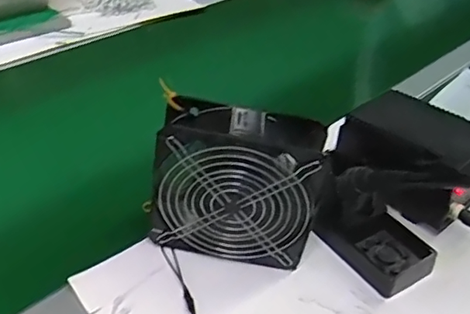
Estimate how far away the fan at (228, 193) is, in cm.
52.2
